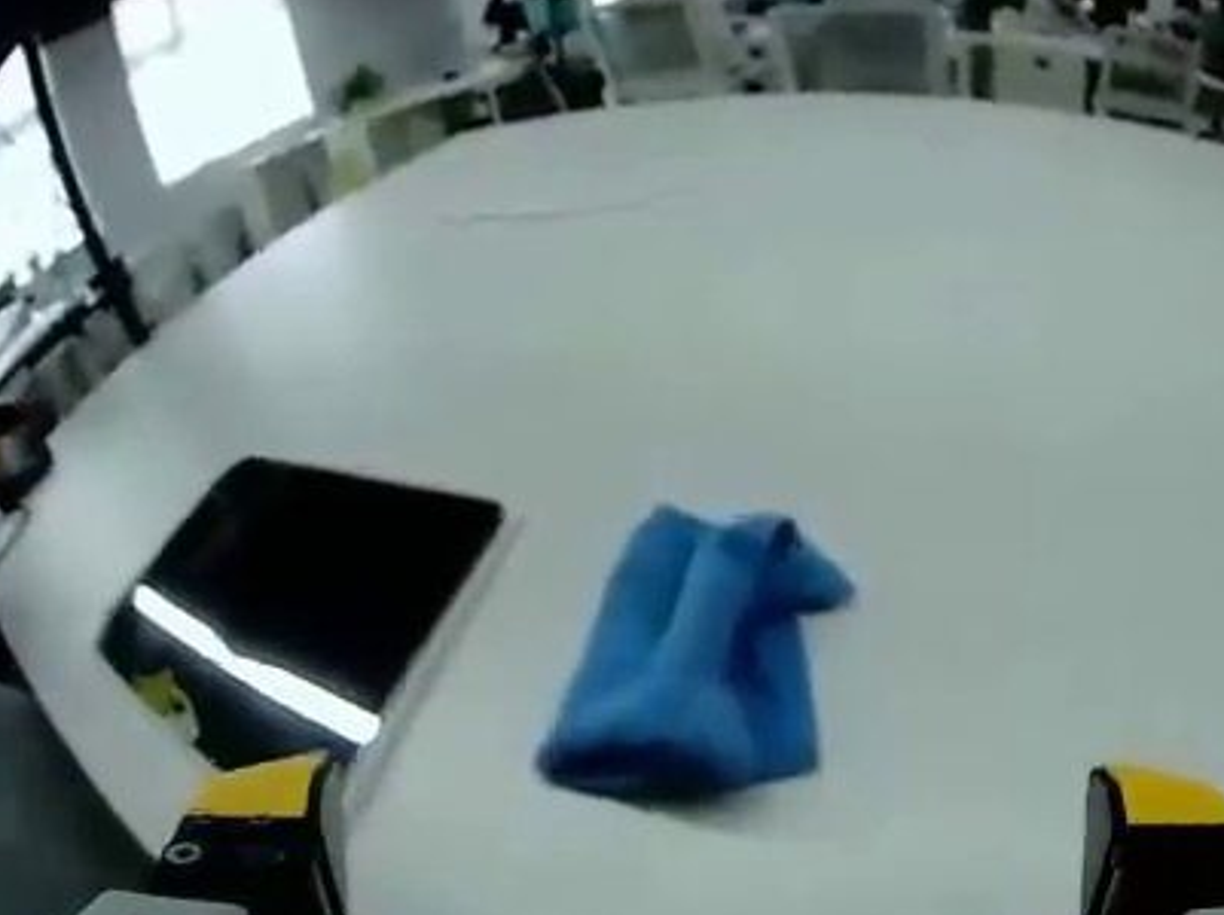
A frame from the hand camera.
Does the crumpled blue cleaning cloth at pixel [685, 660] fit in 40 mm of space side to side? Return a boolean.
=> false
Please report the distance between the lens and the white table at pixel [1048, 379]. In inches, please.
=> 11.2 in, roughly.
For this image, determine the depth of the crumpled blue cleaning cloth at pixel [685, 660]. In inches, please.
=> The crumpled blue cleaning cloth at pixel [685, 660] sits about 6.7 in away.
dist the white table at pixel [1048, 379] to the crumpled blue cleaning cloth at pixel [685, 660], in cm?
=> Roughly 23.8 cm in a straight line.
